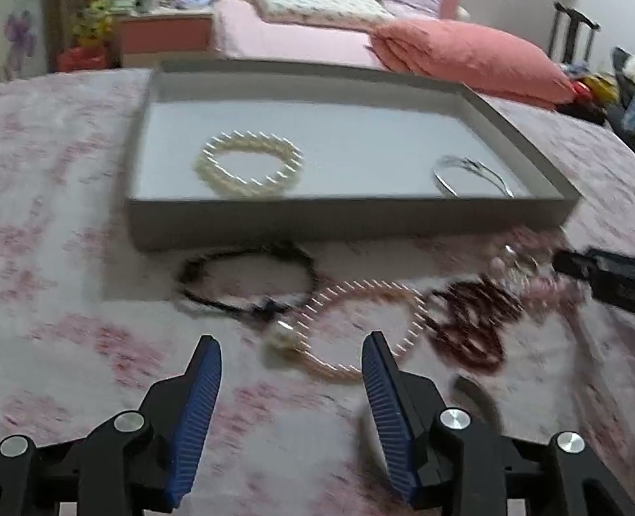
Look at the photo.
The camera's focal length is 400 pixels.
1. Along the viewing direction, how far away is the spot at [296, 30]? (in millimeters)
1515 millimeters.
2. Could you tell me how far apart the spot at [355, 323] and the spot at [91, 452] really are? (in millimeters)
146 millimeters.
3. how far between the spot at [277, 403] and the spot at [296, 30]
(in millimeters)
1702 millimeters.
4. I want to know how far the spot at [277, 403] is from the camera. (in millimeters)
158 millimeters.
